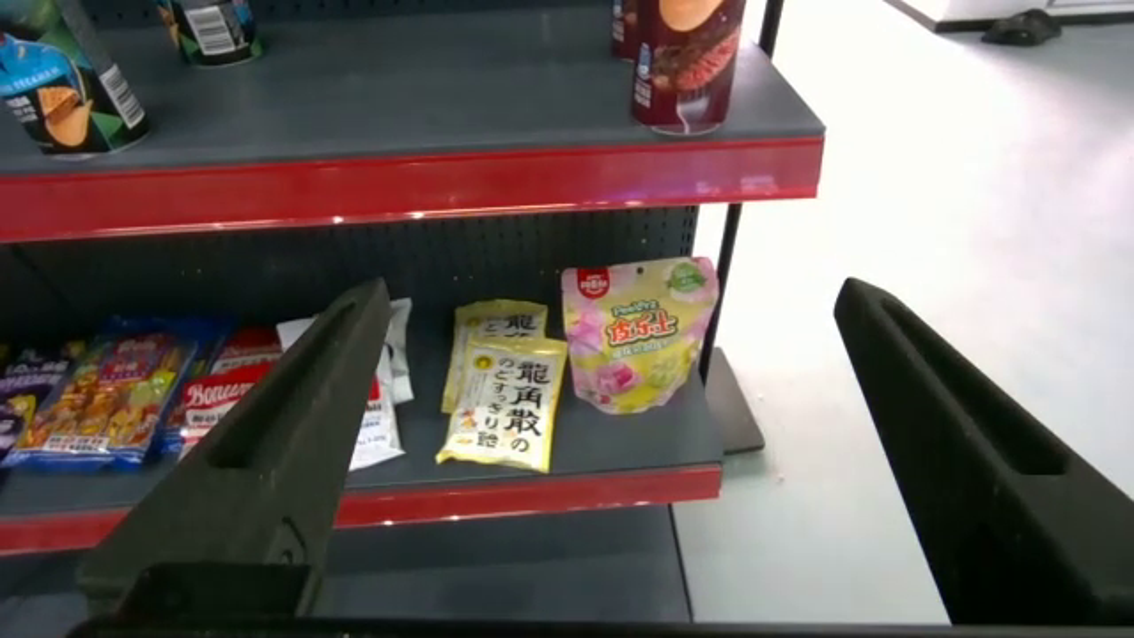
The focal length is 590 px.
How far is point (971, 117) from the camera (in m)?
2.572
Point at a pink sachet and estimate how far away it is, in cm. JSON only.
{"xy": [638, 337], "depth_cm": 68.8}
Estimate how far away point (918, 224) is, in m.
2.093
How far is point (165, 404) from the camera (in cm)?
74.6
